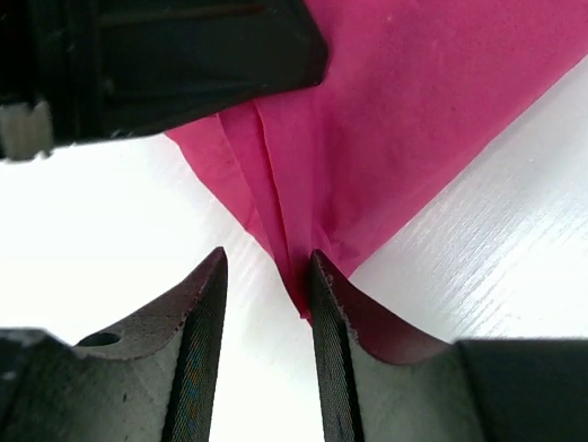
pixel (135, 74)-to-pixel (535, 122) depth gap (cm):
6.1
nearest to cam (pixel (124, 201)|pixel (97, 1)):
pixel (97, 1)
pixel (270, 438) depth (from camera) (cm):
20.2
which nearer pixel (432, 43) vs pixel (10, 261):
pixel (432, 43)
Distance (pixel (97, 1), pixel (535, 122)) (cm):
14.3
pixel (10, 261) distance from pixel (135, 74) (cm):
18.3
